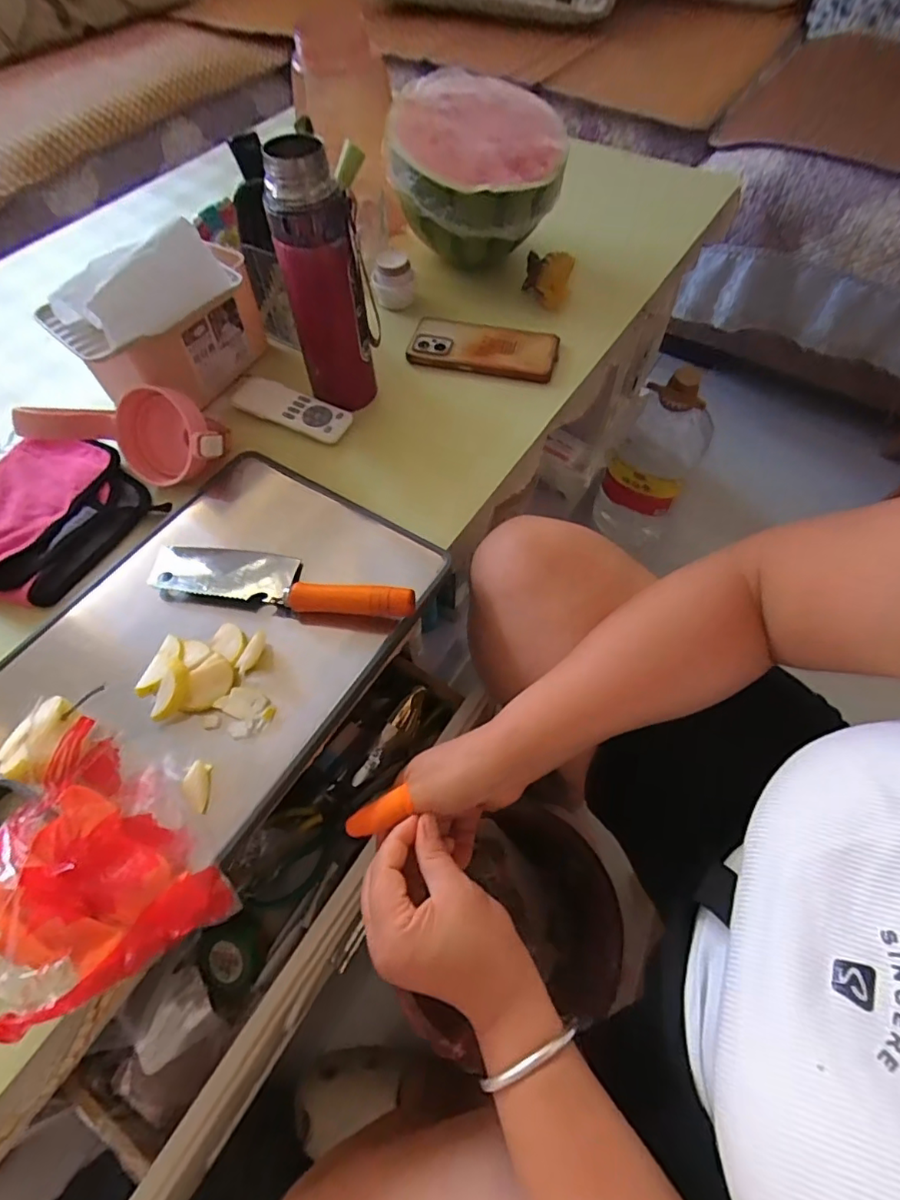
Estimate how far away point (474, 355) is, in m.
0.601
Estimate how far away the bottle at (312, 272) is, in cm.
48.5
